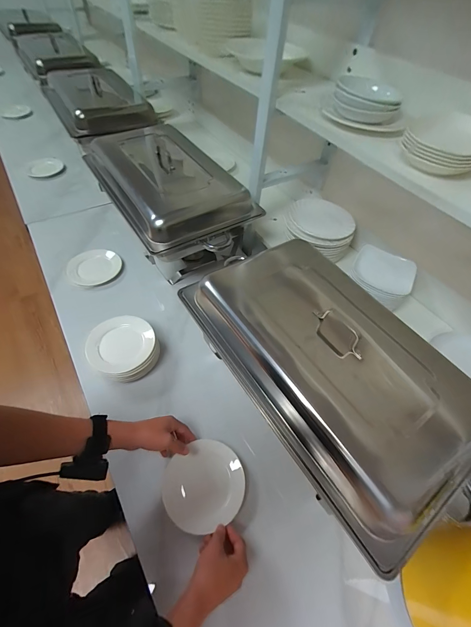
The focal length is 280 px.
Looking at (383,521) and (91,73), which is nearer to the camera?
(383,521)

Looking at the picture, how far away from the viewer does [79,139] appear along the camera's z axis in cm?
108.3

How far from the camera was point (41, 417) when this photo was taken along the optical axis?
1.380ft

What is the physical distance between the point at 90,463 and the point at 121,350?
27.7 centimetres

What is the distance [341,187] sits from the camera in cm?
100.9

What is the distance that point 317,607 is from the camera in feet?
1.62

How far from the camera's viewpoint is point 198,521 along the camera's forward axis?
0.52m

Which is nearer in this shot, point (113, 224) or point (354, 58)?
point (354, 58)

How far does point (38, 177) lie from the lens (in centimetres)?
132.9

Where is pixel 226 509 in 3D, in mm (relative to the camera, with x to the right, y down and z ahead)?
(-17, 367, 531)

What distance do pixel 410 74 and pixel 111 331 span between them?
3.131 feet

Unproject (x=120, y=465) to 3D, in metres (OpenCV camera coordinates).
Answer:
(-0.235, 0.312, 0.579)

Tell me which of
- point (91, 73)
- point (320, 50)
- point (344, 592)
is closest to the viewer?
point (344, 592)

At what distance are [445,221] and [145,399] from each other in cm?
86.6

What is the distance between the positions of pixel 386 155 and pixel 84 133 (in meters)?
1.08

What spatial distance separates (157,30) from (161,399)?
1339 mm

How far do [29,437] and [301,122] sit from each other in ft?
2.48

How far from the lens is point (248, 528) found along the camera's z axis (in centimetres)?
53.5

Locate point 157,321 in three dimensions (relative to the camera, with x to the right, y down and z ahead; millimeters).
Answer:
(-273, 28, 989)

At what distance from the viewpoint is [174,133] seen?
1008 mm

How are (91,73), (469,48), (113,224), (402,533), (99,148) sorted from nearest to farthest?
(402,533)
(469,48)
(99,148)
(113,224)
(91,73)

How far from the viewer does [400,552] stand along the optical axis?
1.172ft

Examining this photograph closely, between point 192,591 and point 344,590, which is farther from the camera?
point 344,590
